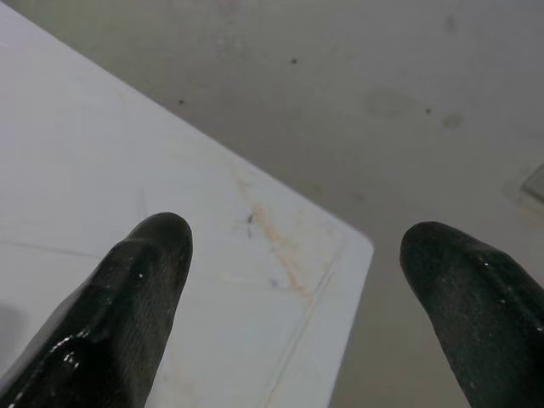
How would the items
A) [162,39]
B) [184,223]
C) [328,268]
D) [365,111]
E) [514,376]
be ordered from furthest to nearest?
[162,39], [365,111], [328,268], [184,223], [514,376]

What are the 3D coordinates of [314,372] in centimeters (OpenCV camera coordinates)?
(2.6, 10.9, 22.2)

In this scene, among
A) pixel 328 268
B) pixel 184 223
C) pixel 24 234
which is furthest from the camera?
pixel 328 268

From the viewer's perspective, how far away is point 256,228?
1.087ft

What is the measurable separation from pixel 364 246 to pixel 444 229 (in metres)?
0.308

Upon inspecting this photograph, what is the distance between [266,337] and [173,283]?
158 millimetres

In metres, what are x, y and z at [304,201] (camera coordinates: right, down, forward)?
(0.036, -0.004, 0.422)

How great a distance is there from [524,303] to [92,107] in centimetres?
45.3

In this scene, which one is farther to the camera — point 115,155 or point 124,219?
point 115,155

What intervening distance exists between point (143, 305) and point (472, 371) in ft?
0.232

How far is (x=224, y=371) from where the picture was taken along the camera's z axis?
19.5 centimetres

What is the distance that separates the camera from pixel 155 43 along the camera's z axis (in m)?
0.836

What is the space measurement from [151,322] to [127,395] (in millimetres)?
14

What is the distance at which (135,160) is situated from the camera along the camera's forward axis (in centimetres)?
34.7

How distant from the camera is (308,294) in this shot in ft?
0.930

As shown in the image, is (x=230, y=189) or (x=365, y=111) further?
(x=365, y=111)

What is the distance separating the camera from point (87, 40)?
35.22 inches

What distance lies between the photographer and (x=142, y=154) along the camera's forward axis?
0.362 meters

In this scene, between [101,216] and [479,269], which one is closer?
[479,269]

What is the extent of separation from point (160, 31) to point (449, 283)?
3.012 ft

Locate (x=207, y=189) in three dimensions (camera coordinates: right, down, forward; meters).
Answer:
(-0.069, -0.015, 0.354)

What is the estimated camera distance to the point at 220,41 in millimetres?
739

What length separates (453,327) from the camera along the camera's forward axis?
0.080m
